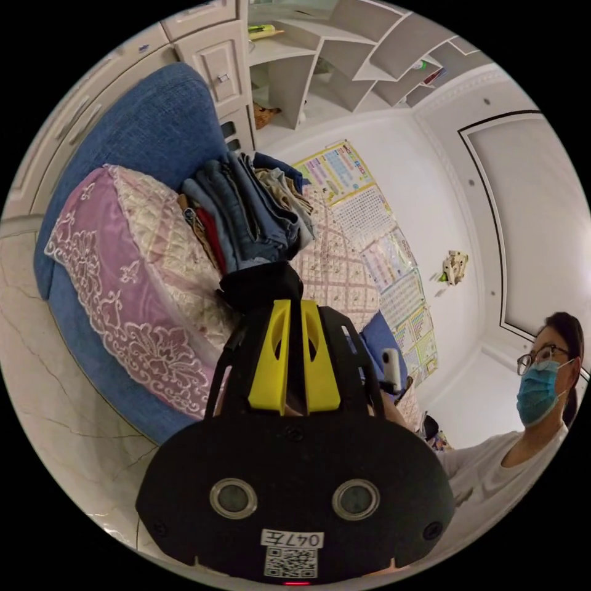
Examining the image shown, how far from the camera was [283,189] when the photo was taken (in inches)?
23.68

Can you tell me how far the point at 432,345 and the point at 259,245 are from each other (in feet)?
10.090

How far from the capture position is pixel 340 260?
1317mm

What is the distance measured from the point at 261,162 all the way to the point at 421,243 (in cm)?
217.7

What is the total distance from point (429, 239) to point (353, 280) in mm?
1567

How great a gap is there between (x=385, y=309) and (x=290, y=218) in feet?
6.233

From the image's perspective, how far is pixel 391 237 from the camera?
1830 mm

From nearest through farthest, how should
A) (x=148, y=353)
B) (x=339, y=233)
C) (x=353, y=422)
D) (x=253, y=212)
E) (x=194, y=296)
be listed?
(x=353, y=422)
(x=148, y=353)
(x=194, y=296)
(x=253, y=212)
(x=339, y=233)

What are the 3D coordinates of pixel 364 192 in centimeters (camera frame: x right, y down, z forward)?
(74.0, -122.9, 164.7)

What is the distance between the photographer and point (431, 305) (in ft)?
7.065

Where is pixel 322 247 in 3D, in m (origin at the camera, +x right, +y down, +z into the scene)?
(0.174, -0.407, 1.250)

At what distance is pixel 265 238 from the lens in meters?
0.592

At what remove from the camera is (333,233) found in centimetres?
129.7

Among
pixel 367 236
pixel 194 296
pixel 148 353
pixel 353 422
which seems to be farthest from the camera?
pixel 367 236

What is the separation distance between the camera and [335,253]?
1297mm

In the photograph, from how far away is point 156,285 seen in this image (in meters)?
0.300

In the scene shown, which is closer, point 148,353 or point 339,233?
point 148,353

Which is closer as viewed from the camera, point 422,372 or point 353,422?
point 353,422

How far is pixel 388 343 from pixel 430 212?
1849 mm

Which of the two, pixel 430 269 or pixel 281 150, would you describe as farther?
pixel 430 269

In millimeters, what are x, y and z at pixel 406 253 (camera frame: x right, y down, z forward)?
(1365, -614, 1907)

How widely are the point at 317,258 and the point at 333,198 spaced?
2.998 feet

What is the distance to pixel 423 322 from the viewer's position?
220.5 centimetres
